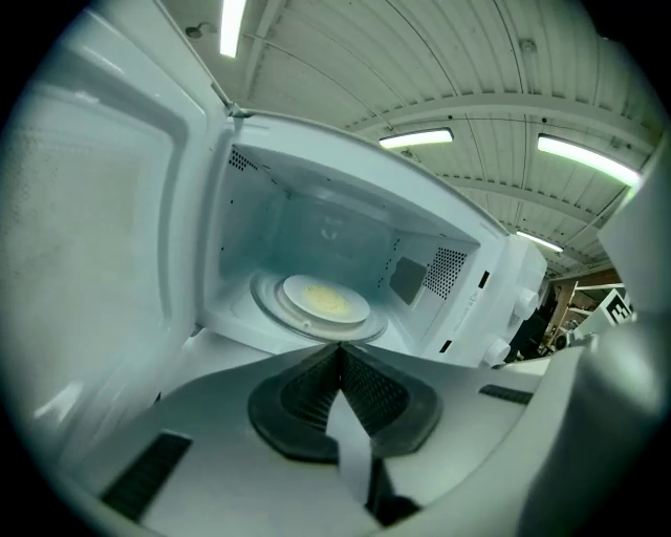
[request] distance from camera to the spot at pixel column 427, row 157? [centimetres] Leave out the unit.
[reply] 249.6
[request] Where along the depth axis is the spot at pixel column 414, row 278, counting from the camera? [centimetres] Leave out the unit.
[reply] 26.2
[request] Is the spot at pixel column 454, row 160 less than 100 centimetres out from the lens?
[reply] Nope
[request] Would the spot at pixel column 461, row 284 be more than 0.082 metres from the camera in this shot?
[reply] Yep
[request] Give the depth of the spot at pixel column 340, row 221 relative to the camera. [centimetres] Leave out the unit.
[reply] 38.6
